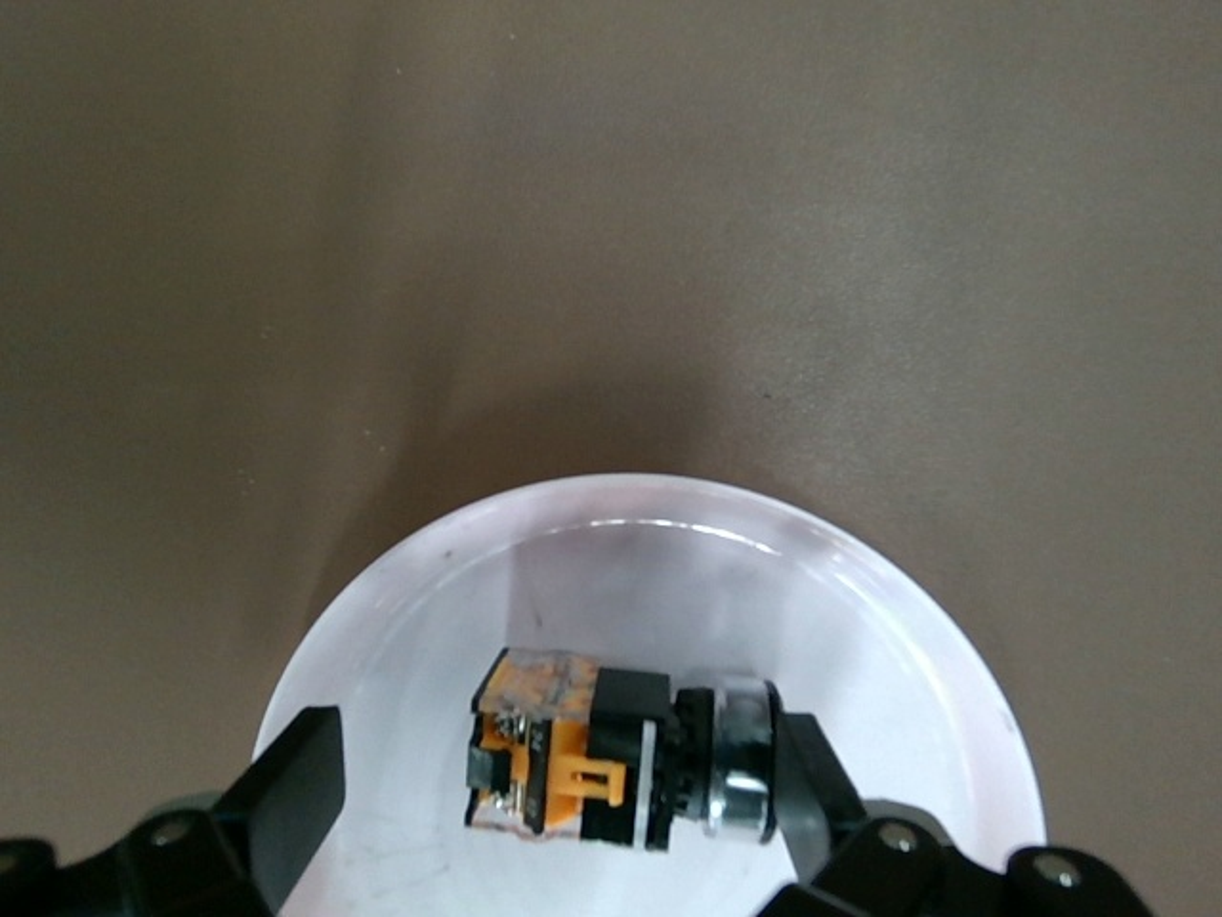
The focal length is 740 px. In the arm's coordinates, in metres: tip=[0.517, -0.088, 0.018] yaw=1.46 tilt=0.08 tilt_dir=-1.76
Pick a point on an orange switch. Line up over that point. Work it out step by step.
Orange switch: at (571, 747)
Spot straight below the gripper: (567, 730)
Gap right in the image ≈ 0.003 m
Gap up in the image ≈ 0.002 m
Image right, in the arm's axes = (cos(yaw), sin(yaw)) = (cos(1.46), sin(1.46)) = (0.111, 0.994)
Image up, in the arm's axes = (-sin(yaw), cos(yaw)) = (-0.994, 0.111)
Move = gap right × image right + gap up × image up = 0.003 × (0.111, 0.994) + 0.002 × (-0.994, 0.111) = (-0.002, 0.003) m
Target = tip + move = (0.517, -0.088) + (-0.002, 0.003) = (0.515, -0.085) m
Distance to move = √((-0.002)² + 0.003²) = 0.004 m
Already lined up (within 0.02 m)? 0.004 < 0.02, so yes
